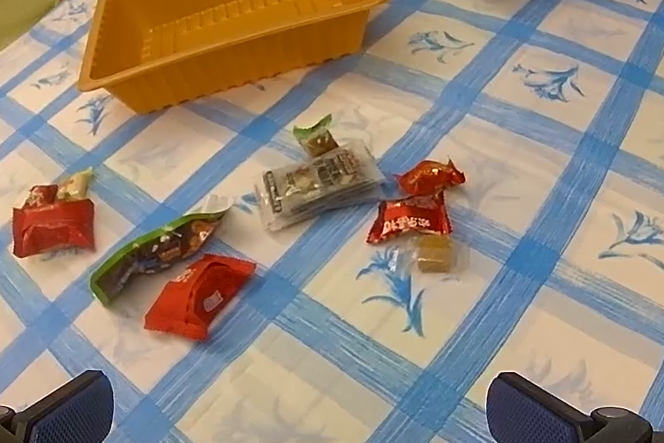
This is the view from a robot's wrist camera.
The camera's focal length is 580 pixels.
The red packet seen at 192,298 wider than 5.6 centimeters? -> no
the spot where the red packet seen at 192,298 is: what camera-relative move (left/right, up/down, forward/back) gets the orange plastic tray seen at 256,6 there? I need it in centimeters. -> left by 1.7 / down by 28.7 / back by 24.9
